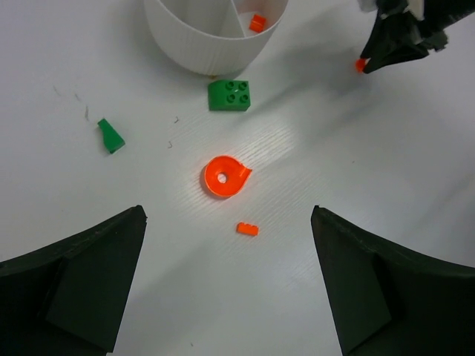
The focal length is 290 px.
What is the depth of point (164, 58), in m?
0.35
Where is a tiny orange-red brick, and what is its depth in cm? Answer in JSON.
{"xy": [248, 229], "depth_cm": 33.9}
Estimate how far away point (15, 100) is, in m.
0.30
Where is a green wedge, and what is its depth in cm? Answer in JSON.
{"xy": [111, 136], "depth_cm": 30.6}
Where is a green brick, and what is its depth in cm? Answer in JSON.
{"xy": [229, 95], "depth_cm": 34.3}
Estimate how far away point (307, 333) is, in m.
0.34
